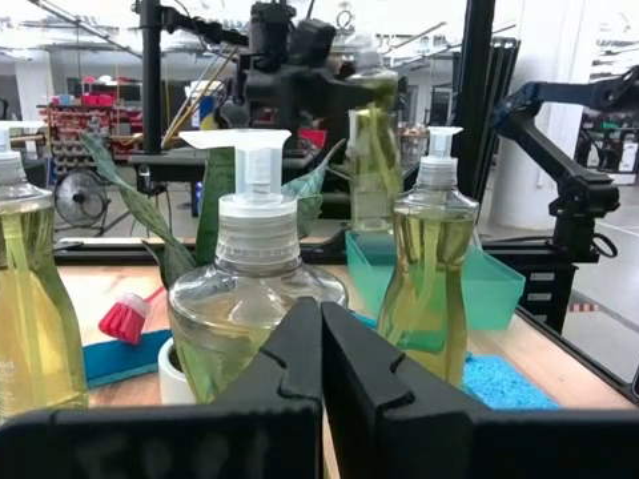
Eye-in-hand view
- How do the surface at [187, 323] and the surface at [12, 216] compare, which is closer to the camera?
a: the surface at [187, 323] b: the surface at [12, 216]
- a
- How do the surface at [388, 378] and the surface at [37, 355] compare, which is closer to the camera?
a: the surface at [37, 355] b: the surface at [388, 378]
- b
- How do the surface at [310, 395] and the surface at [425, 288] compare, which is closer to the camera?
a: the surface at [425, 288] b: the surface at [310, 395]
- b
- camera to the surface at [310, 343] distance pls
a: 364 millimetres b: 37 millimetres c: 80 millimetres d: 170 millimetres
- c
